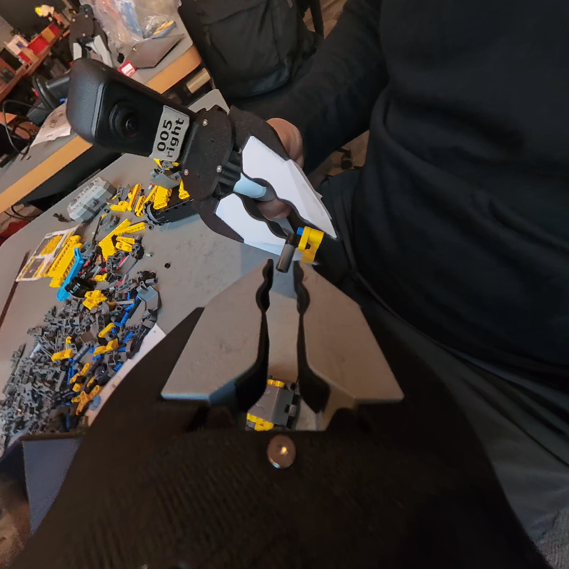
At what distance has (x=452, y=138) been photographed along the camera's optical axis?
163 mm

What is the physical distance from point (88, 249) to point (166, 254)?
7.60 inches

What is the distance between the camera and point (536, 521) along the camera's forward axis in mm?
199

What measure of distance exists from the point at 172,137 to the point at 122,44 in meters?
0.94

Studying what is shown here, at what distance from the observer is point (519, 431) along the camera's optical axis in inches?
7.50

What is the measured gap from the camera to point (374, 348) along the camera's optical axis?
78 millimetres

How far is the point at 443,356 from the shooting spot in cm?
23.0

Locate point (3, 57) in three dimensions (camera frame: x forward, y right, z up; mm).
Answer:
(3193, -3760, 3038)

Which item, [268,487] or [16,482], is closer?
[268,487]

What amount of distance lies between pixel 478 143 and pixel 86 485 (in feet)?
0.75

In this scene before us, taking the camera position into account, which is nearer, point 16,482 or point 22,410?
point 16,482

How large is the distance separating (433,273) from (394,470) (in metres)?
0.19

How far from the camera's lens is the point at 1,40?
13.639 feet

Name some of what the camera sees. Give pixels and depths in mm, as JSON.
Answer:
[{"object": "grey table", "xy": [197, 261], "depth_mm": 323}, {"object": "dark grey plastic axle", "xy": [284, 255], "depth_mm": 143}]

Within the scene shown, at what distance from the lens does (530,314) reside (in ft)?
0.52

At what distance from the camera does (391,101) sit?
8.50 inches

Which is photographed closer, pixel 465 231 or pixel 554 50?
pixel 554 50

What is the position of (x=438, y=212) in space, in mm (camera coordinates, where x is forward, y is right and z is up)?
(179, 115, 54)
